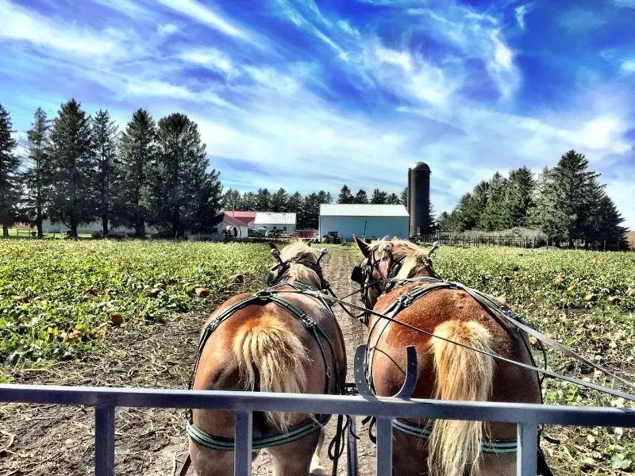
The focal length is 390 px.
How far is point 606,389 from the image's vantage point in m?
1.57

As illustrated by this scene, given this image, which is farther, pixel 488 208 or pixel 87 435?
pixel 488 208

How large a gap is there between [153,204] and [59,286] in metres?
40.6

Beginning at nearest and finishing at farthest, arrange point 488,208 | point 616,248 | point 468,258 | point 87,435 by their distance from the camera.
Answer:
point 87,435 < point 468,258 < point 616,248 < point 488,208

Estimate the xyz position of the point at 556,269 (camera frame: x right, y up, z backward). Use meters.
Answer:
(8.85, -1.16, -14.59)

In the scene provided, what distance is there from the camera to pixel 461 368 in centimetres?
211

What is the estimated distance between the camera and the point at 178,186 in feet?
155

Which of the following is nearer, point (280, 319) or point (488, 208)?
point (280, 319)

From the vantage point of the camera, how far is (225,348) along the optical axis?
2.34 m

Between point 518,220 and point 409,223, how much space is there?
1518 cm

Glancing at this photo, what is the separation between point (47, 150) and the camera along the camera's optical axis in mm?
46344

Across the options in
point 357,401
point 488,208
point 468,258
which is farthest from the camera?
point 488,208

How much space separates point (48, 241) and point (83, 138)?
23.7 metres

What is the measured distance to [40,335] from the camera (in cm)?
565

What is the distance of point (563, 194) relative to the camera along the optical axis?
1750 inches

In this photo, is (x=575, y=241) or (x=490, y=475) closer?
(x=490, y=475)

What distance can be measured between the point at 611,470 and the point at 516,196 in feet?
198

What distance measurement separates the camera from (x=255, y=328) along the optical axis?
2.35 m

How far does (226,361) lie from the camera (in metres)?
2.28

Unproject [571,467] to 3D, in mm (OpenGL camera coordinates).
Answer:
(2168, -1964, -3361)

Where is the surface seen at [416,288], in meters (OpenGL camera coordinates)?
(0.78, -0.40, -3.12)

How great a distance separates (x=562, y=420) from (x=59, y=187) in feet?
178

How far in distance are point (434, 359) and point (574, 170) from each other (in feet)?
169
